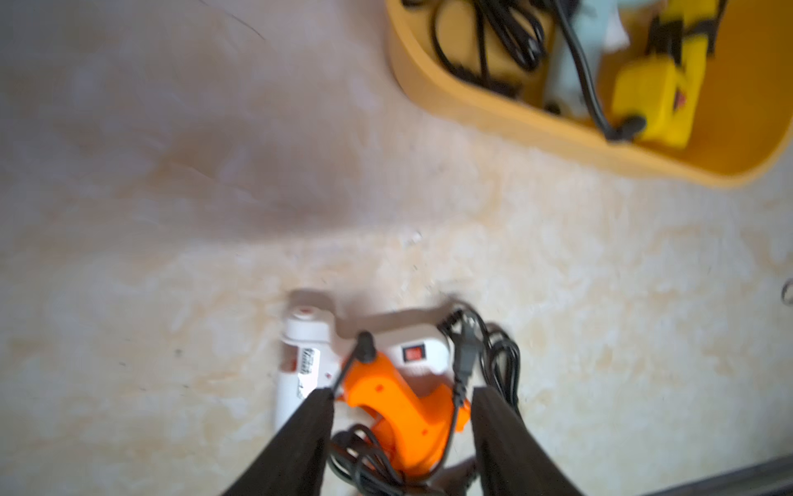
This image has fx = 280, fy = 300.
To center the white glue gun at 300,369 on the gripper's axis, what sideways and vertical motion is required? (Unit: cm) The in-plane displacement from the gripper axis to the white glue gun at 300,369 amounts to 6.1 centimetres to the left and 5.1 centimetres down.
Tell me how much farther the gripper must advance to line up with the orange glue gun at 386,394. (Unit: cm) Roughly 4.6 centimetres.
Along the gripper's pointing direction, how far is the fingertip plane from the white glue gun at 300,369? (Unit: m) Estimated 0.057 metres.
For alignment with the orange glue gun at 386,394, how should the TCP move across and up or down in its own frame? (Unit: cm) In gripper coordinates, pointing the fingers straight at the orange glue gun at 386,394 calls for a shift of 0.8 centimetres to the left and 5.8 centimetres down.
